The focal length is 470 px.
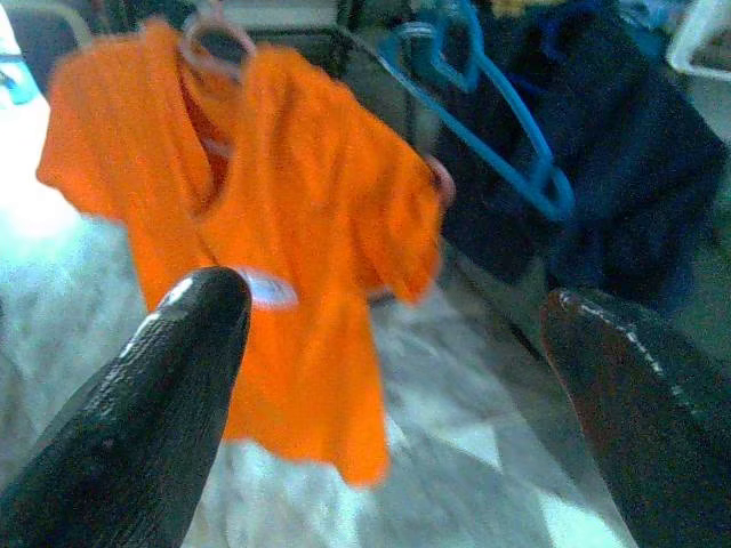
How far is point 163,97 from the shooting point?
13.09 inches

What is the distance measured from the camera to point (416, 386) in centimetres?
95.2

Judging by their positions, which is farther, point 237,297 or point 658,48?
point 658,48

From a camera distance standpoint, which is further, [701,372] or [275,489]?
[275,489]

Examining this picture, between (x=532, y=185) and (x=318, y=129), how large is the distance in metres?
0.26

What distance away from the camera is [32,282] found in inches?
41.54

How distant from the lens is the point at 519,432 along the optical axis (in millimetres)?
909

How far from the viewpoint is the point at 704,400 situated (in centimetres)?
6.2

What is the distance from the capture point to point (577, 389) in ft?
0.29

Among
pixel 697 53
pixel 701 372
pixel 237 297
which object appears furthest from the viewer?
pixel 697 53

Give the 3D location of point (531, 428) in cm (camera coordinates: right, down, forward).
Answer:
(32.4, 31.0, 91.5)

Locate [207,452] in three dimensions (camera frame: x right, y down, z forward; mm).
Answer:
(-28, 31, 79)

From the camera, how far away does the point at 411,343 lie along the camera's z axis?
102.6 centimetres

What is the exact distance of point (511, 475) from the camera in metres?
0.85

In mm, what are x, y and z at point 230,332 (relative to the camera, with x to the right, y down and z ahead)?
(-26, 11, 86)

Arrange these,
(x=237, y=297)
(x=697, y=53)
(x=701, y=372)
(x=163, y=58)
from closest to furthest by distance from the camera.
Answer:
(x=701, y=372), (x=237, y=297), (x=163, y=58), (x=697, y=53)

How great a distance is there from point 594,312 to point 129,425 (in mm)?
76

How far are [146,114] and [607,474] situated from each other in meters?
0.37

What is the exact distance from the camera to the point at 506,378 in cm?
99.0

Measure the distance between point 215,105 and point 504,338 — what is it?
34.87 inches

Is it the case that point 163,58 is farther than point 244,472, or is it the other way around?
point 244,472

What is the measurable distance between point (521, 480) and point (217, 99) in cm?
81.9

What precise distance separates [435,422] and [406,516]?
18.3 cm
